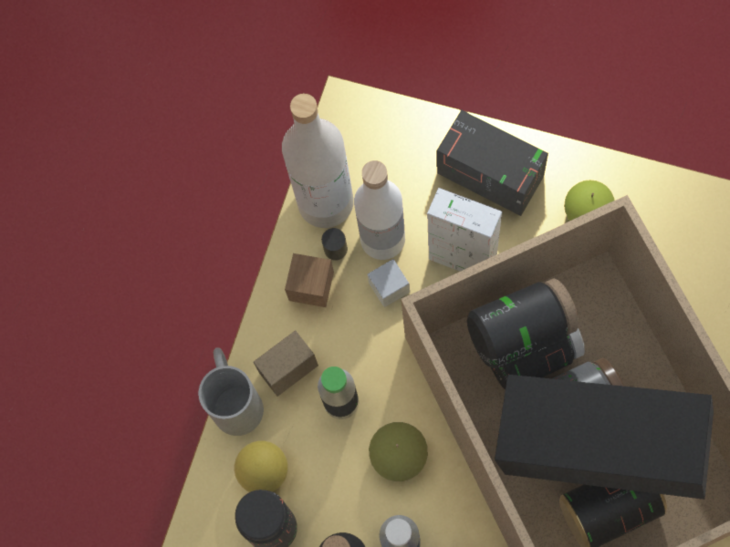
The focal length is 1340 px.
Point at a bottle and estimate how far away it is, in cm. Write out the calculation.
Position in the image: (317, 166)
Opposite edges: (286, 168), (345, 152)
Size in the image = √((345 - 286)² + (168 - 152)²) = 61 px
Physical size ≈ 7.4 cm
Distance from the camera = focal length · physical size / size in the image = 1340 · 7.4 / 61 = 162.6 cm
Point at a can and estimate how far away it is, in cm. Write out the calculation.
Position in the image: (608, 512)
Opposite edges: (568, 526), (642, 491)
Size in the image = √((642 - 568)² + (526 - 491)²) = 82 px
Physical size ≈ 9.8 cm
Distance from the camera = focal length · physical size / size in the image = 1340 · 9.8 / 82 = 160.1 cm
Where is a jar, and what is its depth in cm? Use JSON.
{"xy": [265, 520], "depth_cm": 155.1}
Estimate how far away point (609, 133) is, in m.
2.484
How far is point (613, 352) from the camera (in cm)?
171.6
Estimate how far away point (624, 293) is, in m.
1.740
